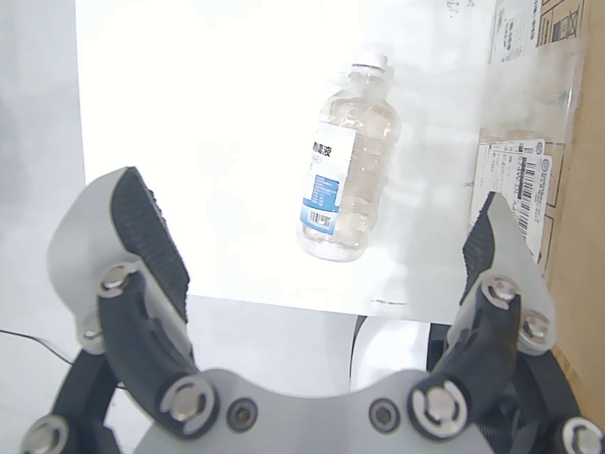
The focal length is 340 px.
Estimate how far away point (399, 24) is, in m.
0.309
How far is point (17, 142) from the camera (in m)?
1.120
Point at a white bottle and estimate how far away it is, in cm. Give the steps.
Position in the image: (358, 128)
Endpoints: (324, 259), (377, 53)
Apparent size = sqrt((377 - 324)^2 + (259 - 53)^2) = 213 px
Actual size: about 18.8 cm
Distance from the camera = focal length * actual size / apparent size = 340 * 18.8 / 213 = 30.0 cm
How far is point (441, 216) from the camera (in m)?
0.329
